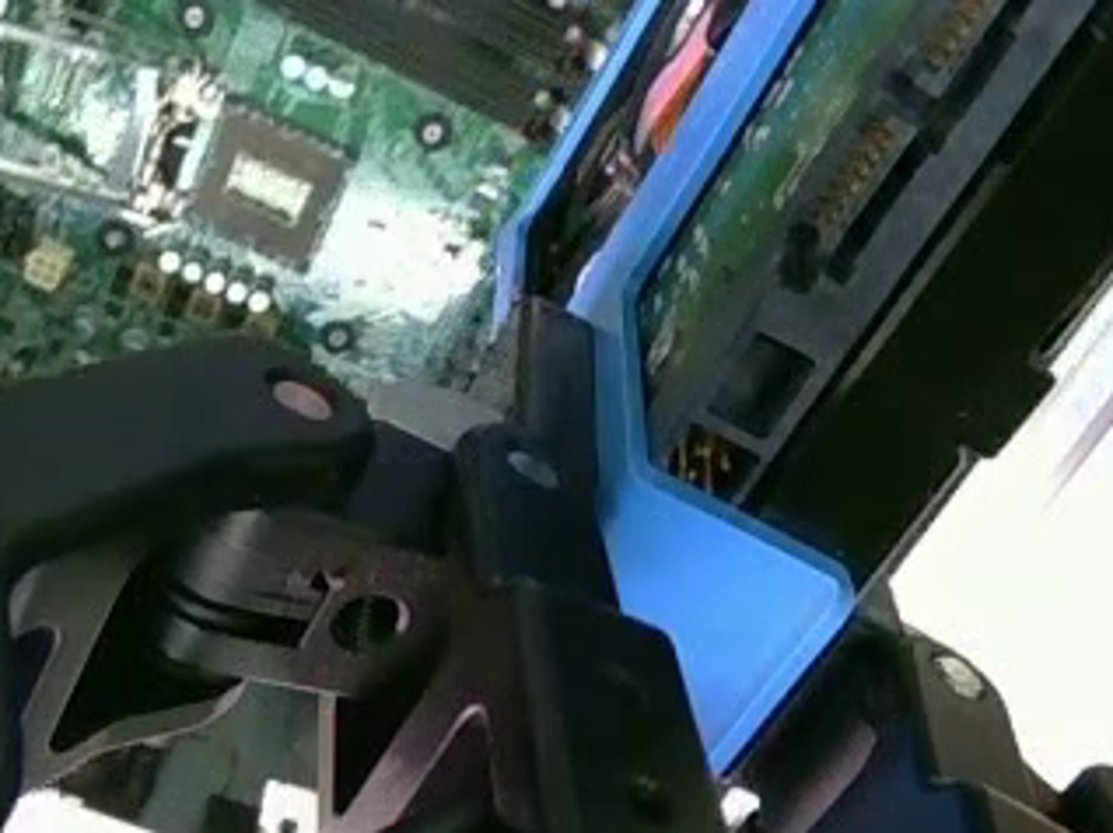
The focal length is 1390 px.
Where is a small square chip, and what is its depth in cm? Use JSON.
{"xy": [271, 180], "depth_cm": 41.9}
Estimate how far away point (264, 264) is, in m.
0.43
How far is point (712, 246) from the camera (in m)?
0.14
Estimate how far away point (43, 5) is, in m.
0.39
